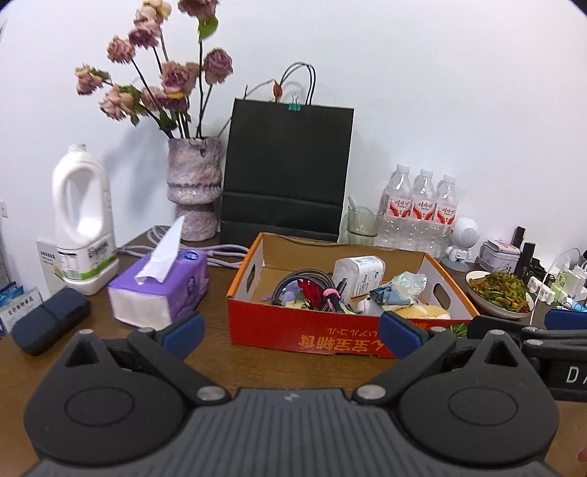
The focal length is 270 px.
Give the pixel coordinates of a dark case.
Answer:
[47,321]

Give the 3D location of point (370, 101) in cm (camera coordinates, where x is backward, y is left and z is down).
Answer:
(-57.0, -18.7, -34.5)

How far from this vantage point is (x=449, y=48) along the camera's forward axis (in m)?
0.48

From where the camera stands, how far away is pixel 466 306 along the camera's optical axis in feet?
1.08

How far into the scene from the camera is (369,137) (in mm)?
604

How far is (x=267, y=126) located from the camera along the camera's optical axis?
521 millimetres

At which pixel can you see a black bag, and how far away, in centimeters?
[288, 168], 54.4 centimeters

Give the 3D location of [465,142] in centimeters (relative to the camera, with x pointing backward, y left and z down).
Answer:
(-57.1, -44.8, -26.8)

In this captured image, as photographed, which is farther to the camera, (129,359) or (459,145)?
(459,145)

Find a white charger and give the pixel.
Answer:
[573, 284]

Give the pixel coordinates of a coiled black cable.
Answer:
(299, 275)

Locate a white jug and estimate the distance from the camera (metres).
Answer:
[84,220], 0.358 metres

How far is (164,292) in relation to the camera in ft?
0.97

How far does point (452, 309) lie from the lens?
14.37 inches

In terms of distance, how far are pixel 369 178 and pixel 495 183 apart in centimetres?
37.8

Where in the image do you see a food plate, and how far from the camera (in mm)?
(499,294), 416 mm

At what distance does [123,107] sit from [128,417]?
0.56m

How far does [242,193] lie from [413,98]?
472 millimetres

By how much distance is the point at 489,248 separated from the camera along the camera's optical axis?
0.62m

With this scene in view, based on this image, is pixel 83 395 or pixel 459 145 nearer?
pixel 83 395

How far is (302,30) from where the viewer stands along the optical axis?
518 millimetres

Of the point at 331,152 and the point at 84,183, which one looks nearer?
the point at 84,183

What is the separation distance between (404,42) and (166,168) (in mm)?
715
